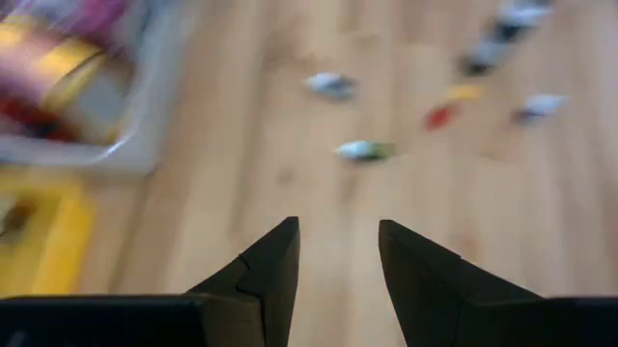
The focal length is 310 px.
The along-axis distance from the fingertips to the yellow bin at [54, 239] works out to 11.1 cm.
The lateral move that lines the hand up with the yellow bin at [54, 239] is 20.9 cm left.
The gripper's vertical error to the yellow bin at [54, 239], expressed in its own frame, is 7.2 cm down.
